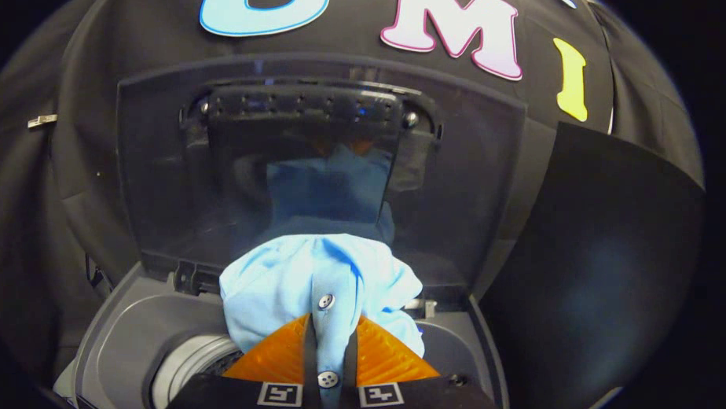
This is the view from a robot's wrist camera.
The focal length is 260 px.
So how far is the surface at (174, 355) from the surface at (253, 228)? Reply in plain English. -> 21.9 cm
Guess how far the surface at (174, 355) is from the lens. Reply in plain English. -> About 18.8 cm from the camera.
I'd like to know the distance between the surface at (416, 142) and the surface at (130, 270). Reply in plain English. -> ~32.5 cm
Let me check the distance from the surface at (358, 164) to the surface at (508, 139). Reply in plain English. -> Estimated: 13.3 cm.
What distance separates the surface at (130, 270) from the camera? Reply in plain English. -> Close to 18.9 cm.
